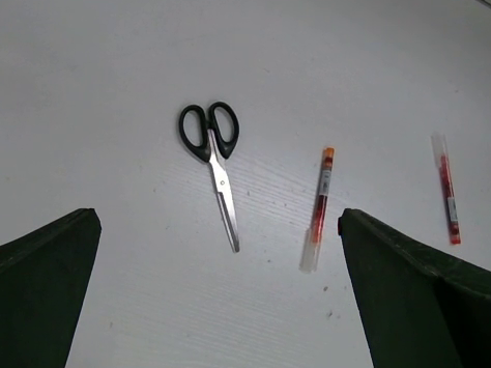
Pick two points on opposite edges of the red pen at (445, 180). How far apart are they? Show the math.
Actual size ≈ 14.3 cm
Endpoints: (437, 132), (457, 244)
Size in the image = √((457 - 437)² + (244 - 132)²) = 114 px
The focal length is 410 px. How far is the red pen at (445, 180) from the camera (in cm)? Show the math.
Depth = focal length × actual size / size in the image = 410 × 14.3 / 114 = 51.4 cm
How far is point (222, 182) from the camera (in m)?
0.416
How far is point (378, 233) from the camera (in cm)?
11.6
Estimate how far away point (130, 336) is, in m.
0.362
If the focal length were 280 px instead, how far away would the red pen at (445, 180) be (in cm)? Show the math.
Depth = focal length × actual size / size in the image = 280 × 14.3 / 114 = 35.1 cm
